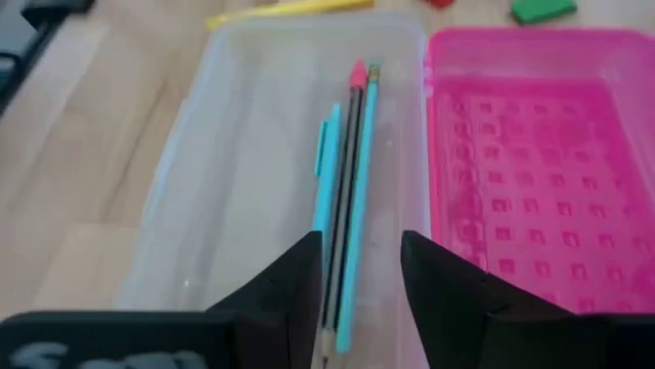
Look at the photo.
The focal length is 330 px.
Find which of point <473, 332> and point <347, 336> lies farther from the camera.

point <347, 336>

What's the camera depth reading for point <26, 90>? No need to be exact. Write numbers in words.

twenty-five centimetres

How far is point <378, 97> beyond point <435, 293> as seen from the camera? No need to be exact. Write numbers in words.

fourteen centimetres

Can you tell how far point <266, 105> is from the camera? No need to be exact. Write numbers in words.

twenty-three centimetres

What depth does the camera see point <382, 84> at? No need to be exact. Write numbers in words.

twenty-two centimetres

Straight-line distance, point <378, 97> to point <382, 84>? No need to be exact. Write numbers in words.

one centimetre

